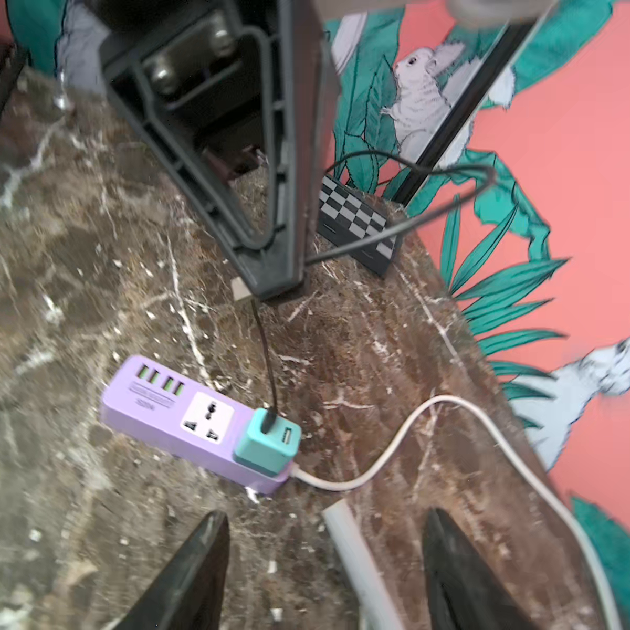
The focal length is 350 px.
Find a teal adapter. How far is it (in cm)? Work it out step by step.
Position in the image: (268, 442)
Edge pixels: (256, 470), (283, 418)
Size in the image = sqrt((283 - 256)^2 + (470 - 418)^2) = 59 px
Physical size ≈ 4.5 cm
Distance from the camera = focal length * physical size / size in the image = 350 * 4.5 / 59 = 26.7 cm
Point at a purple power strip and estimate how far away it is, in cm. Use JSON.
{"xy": [173, 408], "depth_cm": 28.3}
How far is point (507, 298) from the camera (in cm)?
63.3
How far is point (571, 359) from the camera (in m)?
0.541
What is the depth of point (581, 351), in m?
0.532
